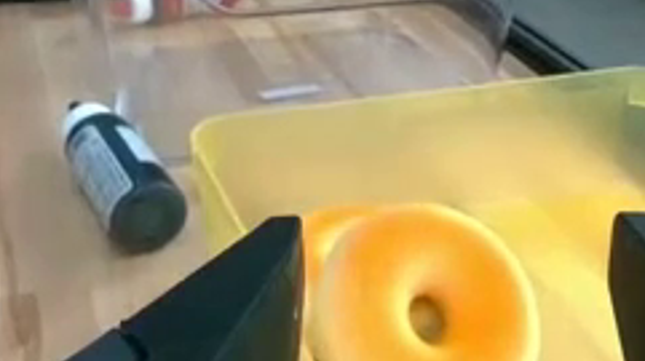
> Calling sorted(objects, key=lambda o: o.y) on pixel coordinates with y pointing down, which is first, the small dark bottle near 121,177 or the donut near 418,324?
The small dark bottle
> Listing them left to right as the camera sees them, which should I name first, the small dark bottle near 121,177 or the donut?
The small dark bottle
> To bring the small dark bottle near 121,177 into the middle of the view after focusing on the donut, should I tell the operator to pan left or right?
Left
